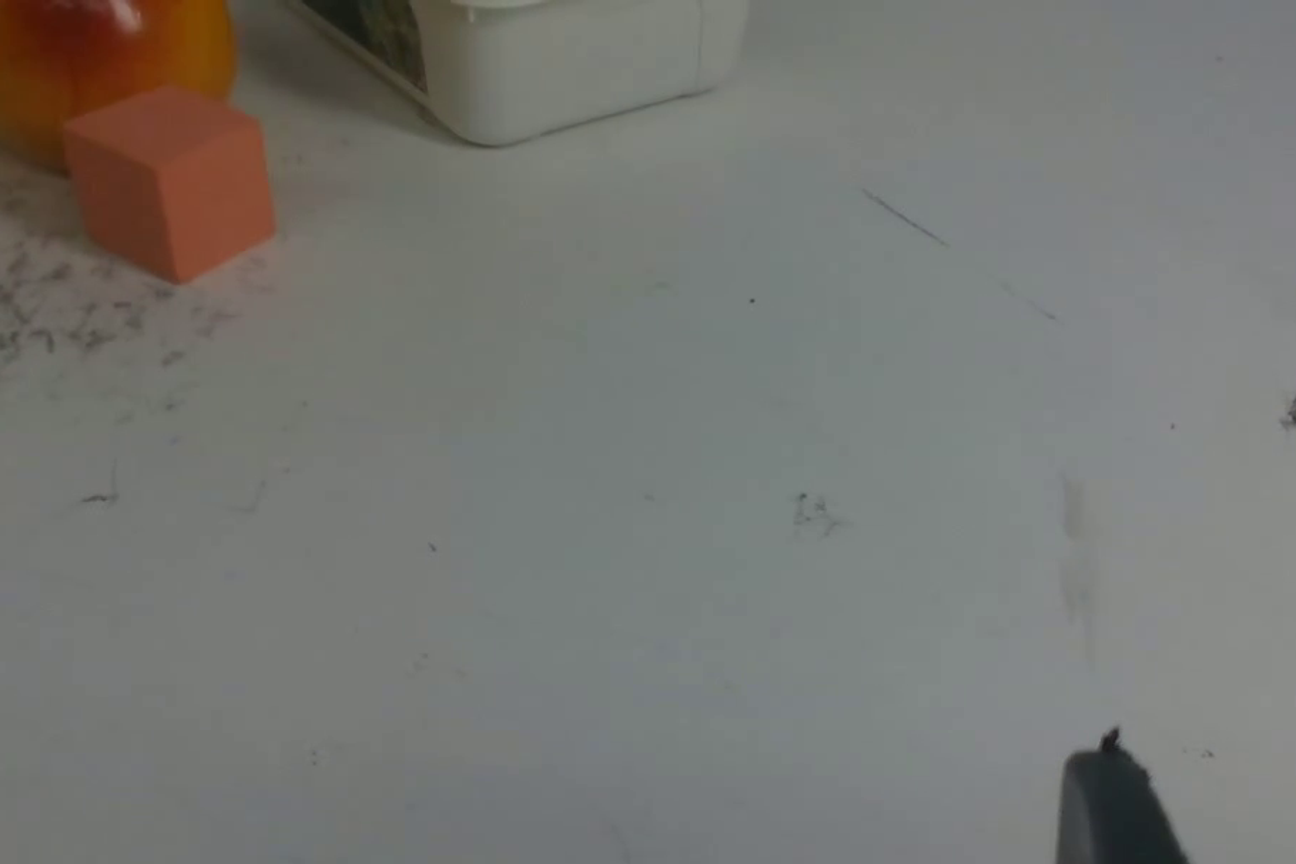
Does the pink block measure wider than 1 inch across? yep
